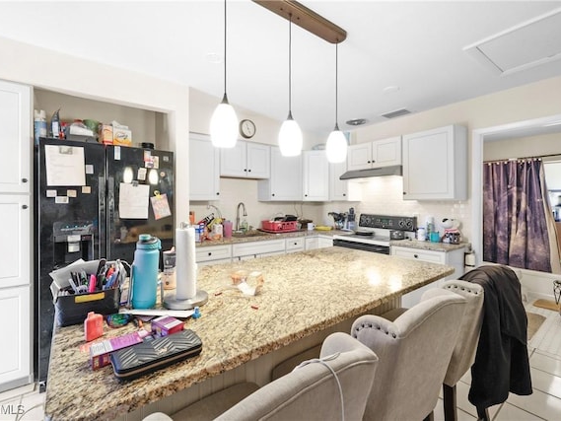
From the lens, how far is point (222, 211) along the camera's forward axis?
390 cm

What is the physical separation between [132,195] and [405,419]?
2.36m

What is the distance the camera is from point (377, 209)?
4.24 metres

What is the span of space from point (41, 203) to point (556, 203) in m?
6.13

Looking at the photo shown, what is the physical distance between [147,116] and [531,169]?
17.1 ft

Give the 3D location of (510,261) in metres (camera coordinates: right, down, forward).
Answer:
(3.40, 0.76, 4.38)

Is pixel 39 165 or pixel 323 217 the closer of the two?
pixel 39 165

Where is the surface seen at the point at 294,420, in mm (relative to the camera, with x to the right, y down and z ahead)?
(24, 381, 522)

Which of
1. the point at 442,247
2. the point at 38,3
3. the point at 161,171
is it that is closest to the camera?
the point at 38,3

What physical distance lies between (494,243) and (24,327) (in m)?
5.75

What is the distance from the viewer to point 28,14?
5.91 ft

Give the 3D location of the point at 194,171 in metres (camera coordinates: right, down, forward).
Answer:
(-1.02, -0.46, 3.35)

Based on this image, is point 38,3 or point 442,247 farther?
point 442,247

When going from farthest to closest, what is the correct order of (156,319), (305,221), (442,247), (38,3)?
(305,221) > (442,247) > (38,3) > (156,319)

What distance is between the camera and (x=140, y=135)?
3139 mm

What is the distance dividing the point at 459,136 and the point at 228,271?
118 inches

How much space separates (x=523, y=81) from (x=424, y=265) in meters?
2.34

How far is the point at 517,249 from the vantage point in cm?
431

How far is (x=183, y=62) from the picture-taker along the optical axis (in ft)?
8.05

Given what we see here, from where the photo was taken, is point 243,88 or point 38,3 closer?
point 38,3

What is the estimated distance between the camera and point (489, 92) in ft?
10.2

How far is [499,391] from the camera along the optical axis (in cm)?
141

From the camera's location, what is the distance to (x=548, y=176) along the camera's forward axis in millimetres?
4325
